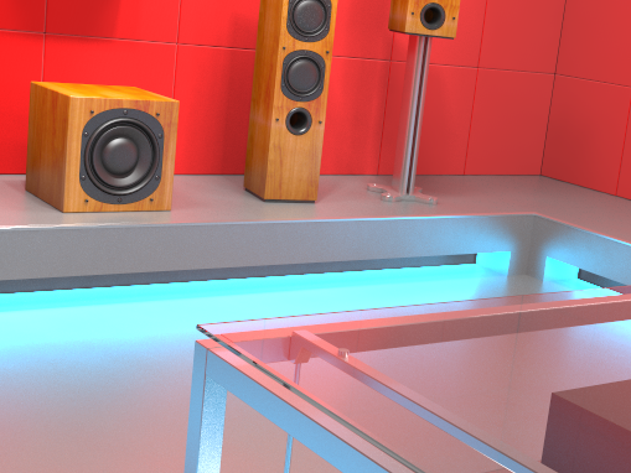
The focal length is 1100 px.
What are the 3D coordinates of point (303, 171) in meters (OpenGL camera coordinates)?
(-0.04, 0.23, -3.96)

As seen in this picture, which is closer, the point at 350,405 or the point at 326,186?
the point at 350,405

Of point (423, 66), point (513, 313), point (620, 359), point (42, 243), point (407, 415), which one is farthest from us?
point (423, 66)

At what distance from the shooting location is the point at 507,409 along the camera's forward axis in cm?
87

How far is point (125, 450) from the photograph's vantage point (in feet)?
7.82

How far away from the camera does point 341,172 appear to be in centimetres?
471

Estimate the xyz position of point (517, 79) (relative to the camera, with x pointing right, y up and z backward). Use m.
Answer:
(0.95, 0.74, -5.13)

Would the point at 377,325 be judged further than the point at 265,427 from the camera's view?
No

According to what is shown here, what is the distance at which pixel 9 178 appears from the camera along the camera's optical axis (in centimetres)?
388

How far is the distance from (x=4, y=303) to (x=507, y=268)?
6.33 ft

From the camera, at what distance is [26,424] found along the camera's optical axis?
2.47 meters

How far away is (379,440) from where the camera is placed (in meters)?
0.78

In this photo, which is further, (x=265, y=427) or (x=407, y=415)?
(x=265, y=427)

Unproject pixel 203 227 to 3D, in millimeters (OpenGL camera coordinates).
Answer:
(-349, 29, -3501)

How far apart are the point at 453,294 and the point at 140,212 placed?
45.2 inches

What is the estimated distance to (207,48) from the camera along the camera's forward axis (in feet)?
13.9

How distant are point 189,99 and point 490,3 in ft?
5.05

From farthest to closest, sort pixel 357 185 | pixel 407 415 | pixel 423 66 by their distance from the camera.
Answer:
1. pixel 357 185
2. pixel 423 66
3. pixel 407 415

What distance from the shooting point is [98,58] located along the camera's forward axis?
4.02 m

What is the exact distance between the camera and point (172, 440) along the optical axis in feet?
8.06

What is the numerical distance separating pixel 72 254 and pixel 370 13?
6.20ft

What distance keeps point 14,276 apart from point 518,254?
77.9 inches

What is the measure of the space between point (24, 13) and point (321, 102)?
106 centimetres
